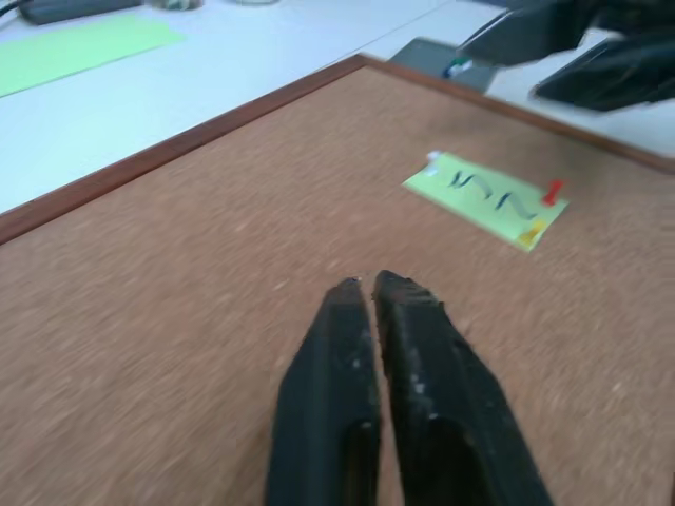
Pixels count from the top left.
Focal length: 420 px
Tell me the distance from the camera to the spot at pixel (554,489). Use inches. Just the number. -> 4.9
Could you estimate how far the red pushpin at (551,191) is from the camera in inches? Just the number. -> 9.4
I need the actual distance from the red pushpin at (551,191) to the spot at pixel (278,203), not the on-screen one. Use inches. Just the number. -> 6.1
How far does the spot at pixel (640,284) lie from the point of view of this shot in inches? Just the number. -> 7.6
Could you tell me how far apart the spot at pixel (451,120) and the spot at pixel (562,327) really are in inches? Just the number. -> 7.0
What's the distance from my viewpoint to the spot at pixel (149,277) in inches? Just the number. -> 6.8
